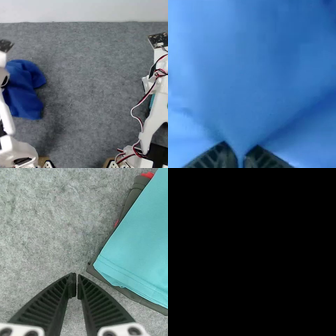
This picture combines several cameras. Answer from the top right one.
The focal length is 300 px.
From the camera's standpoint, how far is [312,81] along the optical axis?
7.13 inches

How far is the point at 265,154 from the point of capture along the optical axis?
0.397 feet

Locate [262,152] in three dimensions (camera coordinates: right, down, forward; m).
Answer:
(0.004, 0.029, 0.124)

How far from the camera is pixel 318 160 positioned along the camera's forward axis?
0.597 feet

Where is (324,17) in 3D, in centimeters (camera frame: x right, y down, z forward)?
(4.2, -3.9, 17.8)

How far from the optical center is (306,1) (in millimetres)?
176

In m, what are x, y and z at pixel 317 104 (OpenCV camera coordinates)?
(0.040, 0.012, 0.182)

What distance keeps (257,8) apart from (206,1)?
0.100ft

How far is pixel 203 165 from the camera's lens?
112 mm

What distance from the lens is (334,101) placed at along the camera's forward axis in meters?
0.18

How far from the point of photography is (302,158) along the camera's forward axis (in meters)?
0.18

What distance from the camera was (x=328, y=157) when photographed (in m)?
0.18

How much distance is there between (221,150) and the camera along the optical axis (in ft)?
0.41
